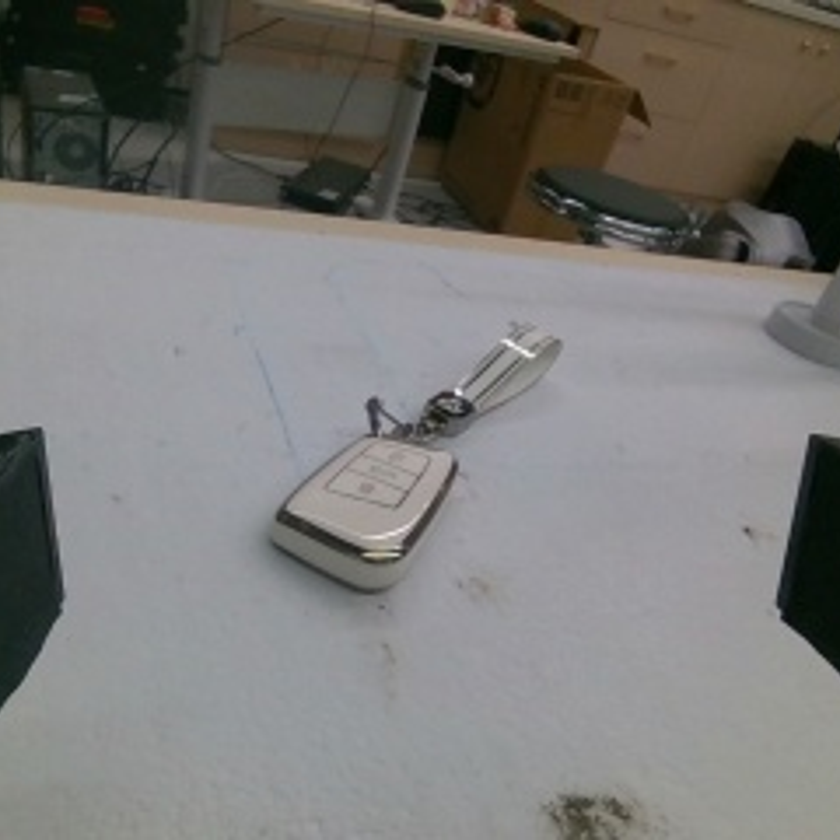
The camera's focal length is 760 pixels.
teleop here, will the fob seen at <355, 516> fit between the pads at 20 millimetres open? No
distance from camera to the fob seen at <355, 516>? Maybe 22.2 centimetres.
